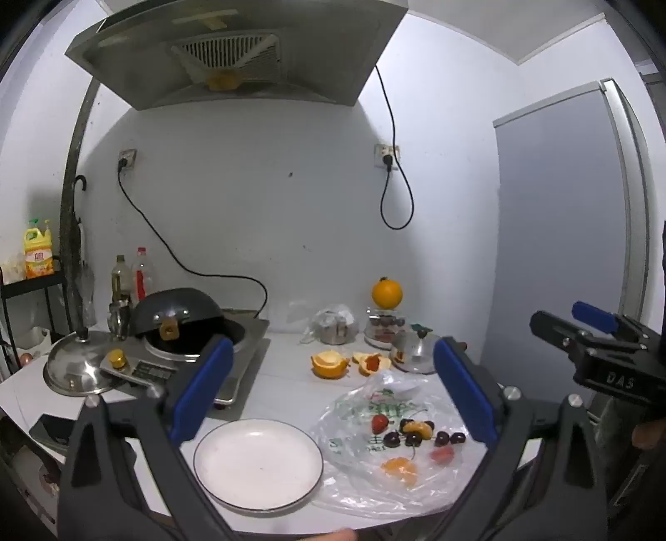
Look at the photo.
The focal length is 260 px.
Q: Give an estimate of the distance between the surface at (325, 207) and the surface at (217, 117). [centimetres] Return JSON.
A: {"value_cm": 53.0}
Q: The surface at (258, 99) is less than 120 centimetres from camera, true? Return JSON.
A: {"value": true}
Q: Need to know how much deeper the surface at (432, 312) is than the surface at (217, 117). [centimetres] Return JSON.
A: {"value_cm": 20.4}
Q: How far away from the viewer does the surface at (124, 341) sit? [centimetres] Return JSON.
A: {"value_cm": 43.7}
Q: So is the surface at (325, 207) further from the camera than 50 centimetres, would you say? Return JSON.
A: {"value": true}
